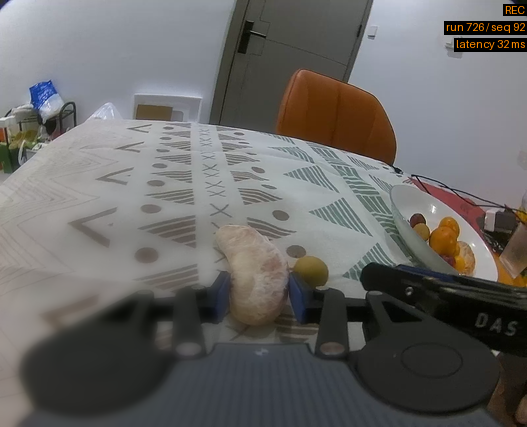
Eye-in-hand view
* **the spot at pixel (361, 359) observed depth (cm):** 5.3
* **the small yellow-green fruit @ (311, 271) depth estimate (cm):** 17.3
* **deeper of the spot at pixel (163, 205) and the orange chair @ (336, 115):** orange chair @ (336, 115)
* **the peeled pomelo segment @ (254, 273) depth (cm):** 13.8
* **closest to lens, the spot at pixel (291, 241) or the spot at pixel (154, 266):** spot at pixel (154, 266)
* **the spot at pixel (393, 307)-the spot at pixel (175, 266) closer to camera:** spot at pixel (393, 307)
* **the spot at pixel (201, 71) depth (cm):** 129.5
